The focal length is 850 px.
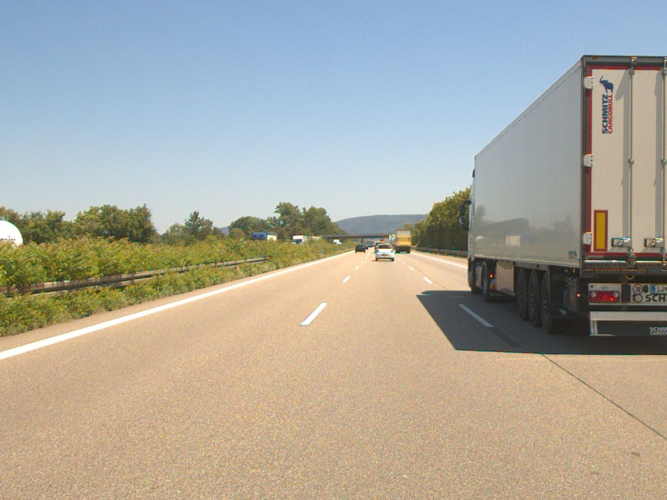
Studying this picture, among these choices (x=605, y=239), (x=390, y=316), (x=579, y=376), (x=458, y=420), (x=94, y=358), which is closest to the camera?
(x=458, y=420)

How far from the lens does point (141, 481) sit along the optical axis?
18.3ft

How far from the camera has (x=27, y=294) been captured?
15.0 metres

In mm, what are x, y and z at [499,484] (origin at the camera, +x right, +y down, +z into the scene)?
(1074, 1445, 5469)

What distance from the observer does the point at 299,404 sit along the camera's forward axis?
324 inches

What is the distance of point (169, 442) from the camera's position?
6.75 m

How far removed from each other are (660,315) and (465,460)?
7.43 meters

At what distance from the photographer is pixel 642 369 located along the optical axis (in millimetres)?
10343

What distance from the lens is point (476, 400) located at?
8407mm

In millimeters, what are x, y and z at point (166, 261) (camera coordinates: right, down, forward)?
(-5049, 339, 26472)

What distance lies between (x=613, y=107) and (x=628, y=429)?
183 inches

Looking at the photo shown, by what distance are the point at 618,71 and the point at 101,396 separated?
724cm

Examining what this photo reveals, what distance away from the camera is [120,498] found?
209 inches

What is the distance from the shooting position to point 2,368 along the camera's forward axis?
10.8 meters

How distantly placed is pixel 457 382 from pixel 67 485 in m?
4.92

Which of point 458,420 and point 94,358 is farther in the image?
point 94,358

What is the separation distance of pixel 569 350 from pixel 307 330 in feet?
16.0

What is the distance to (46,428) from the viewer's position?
731 centimetres

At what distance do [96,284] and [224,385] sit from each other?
11.7m

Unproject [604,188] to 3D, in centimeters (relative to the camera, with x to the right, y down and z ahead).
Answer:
(347, -75, 1071)

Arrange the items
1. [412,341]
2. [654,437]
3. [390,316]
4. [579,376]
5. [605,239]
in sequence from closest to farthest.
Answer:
[654,437] < [579,376] < [605,239] < [412,341] < [390,316]

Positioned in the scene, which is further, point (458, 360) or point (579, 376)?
point (458, 360)
